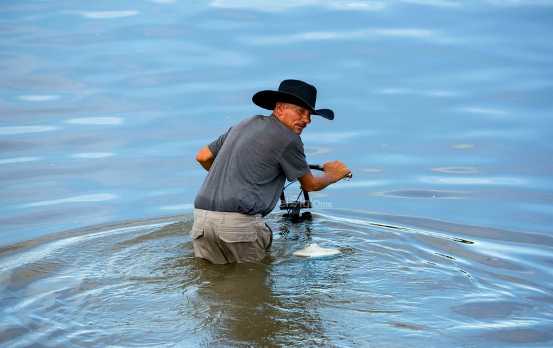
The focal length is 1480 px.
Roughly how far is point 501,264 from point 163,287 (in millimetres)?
2789

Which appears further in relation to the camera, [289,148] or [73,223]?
[73,223]

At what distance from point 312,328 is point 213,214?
7.75 ft

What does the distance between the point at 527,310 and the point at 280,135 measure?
2.32m

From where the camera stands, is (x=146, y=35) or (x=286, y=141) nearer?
(x=286, y=141)

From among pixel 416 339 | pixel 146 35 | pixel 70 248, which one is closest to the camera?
pixel 416 339

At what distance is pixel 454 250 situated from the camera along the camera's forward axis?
39.4ft

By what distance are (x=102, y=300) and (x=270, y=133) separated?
196 centimetres

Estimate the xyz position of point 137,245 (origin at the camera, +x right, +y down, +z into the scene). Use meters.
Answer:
(-1.15, 0.59, 12.26)

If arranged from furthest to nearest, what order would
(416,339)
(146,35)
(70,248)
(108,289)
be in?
(146,35) > (70,248) > (108,289) > (416,339)

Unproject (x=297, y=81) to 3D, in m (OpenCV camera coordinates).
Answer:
(0.15, -0.68, 10.91)

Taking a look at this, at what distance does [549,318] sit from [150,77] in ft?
44.5

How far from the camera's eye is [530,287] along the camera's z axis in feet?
34.1

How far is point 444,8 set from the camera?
27.0 m

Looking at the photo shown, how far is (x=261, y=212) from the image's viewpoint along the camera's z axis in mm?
11156

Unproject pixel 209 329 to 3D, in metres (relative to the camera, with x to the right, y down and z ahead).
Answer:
(-0.40, 0.91, 8.74)

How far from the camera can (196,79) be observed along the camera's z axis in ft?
71.5

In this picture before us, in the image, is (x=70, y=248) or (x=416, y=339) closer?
(x=416, y=339)

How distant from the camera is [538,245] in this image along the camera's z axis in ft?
41.2

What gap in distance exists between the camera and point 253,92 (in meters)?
20.6

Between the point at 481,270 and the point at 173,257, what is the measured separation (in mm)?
2409

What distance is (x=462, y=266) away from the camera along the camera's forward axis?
439 inches

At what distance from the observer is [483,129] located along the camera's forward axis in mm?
18234
